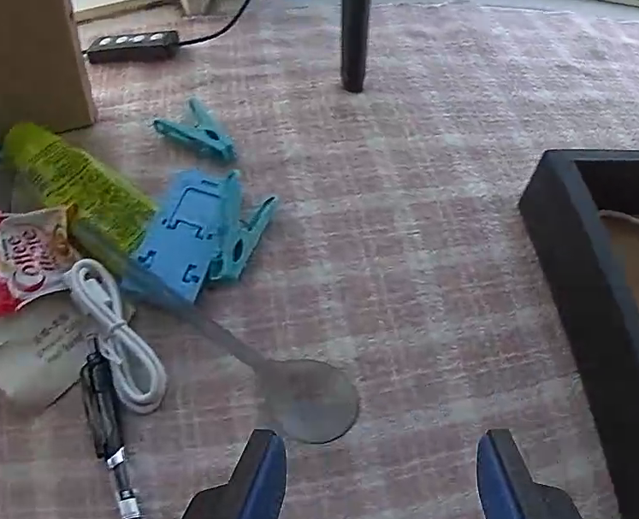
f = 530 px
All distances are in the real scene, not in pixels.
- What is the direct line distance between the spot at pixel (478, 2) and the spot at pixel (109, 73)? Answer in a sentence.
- Measured point to point, the spot at pixel (478, 2) and the spot at pixel (109, 73) are 30.3 cm apart.
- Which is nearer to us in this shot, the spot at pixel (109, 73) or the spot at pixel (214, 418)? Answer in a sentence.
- Measured from the camera, the closer of the spot at pixel (109, 73) and the spot at pixel (214, 418) is the spot at pixel (214, 418).
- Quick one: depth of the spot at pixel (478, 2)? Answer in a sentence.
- In camera coordinates, the spot at pixel (478, 2) has a depth of 40.2 cm.
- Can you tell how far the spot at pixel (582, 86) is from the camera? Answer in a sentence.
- The camera is separated from the spot at pixel (582, 86) by 35.1 cm.
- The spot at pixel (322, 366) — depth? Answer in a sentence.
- The distance from the camera to the spot at pixel (322, 366) comes out to 23.2 cm.
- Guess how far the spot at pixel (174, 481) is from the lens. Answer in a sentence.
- The camera is separated from the spot at pixel (174, 481) by 20.3 cm.
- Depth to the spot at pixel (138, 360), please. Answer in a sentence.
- From the lens, the spot at pixel (138, 360) is about 21.8 cm away.
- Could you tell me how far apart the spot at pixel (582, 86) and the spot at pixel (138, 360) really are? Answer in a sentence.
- Going straight from the spot at pixel (582, 86) to the spot at pixel (138, 360) covers 35.4 cm.
